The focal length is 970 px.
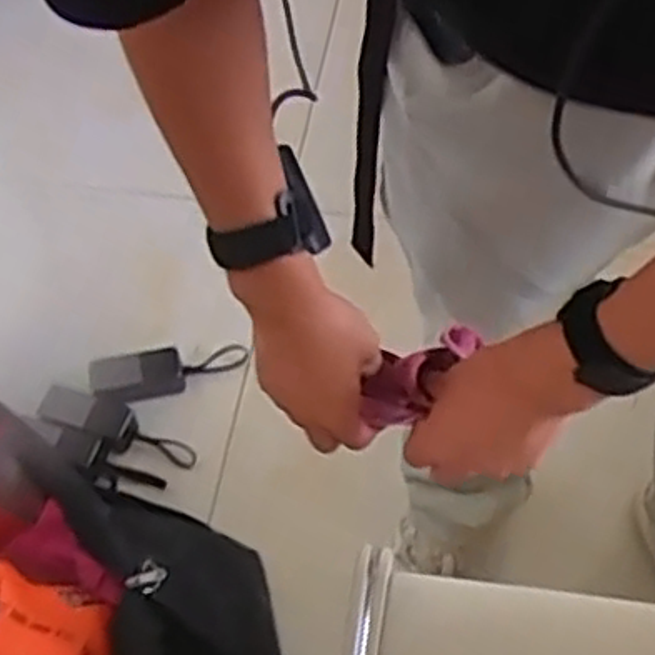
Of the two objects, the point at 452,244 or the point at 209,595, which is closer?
the point at 452,244

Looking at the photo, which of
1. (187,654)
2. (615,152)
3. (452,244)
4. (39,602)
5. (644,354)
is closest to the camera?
(644,354)

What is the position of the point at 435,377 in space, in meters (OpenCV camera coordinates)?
(0.069, 0.032, 0.622)

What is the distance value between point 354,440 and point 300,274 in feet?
0.42

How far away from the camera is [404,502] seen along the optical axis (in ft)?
4.02

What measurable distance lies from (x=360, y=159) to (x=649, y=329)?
33.5 cm

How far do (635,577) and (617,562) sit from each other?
0.03 metres

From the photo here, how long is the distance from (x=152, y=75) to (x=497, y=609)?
53.5 centimetres

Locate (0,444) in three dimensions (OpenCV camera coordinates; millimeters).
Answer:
(-363, 130, 1063)

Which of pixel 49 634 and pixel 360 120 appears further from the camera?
pixel 49 634

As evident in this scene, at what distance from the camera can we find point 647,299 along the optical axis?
0.47 metres

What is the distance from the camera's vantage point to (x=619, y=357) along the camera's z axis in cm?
48.5

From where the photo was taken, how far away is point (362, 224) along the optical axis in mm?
808

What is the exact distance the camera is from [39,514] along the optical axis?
1059mm

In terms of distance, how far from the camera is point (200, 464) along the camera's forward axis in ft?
4.20

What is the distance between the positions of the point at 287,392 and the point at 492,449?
0.13 m

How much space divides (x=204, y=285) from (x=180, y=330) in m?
0.08

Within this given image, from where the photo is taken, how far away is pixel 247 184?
0.53 meters

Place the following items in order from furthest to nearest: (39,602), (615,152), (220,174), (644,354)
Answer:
(39,602), (615,152), (220,174), (644,354)

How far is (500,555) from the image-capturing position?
4.081 feet

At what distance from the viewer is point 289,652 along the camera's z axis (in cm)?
114.5

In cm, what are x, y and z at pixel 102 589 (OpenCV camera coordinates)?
(-23.9, 27.8, 101.1)

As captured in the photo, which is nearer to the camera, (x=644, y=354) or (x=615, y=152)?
(x=644, y=354)
